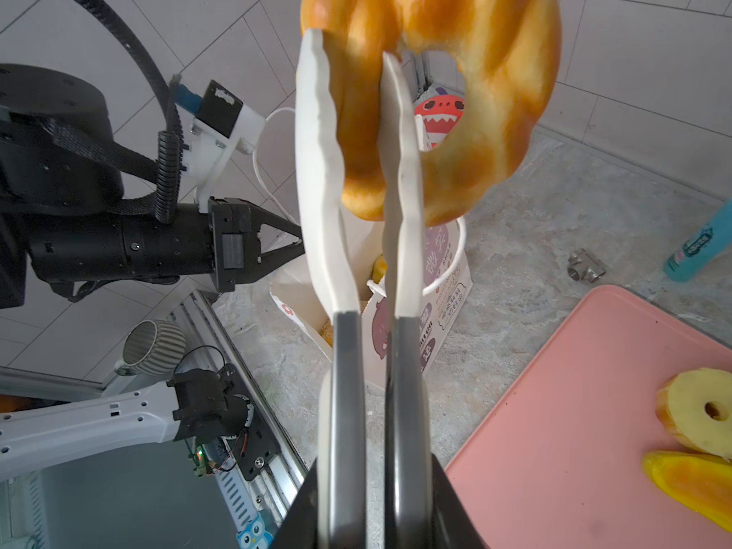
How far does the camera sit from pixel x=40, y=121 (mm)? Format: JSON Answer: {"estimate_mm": 175}
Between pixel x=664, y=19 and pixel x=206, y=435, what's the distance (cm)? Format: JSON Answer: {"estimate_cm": 80.7}
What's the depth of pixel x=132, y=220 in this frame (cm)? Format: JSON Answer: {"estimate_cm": 23.0}
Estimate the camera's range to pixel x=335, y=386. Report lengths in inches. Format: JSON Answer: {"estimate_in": 2.8}
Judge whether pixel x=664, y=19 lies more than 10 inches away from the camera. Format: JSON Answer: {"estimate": true}
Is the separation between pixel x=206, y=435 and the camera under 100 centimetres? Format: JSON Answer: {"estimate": true}
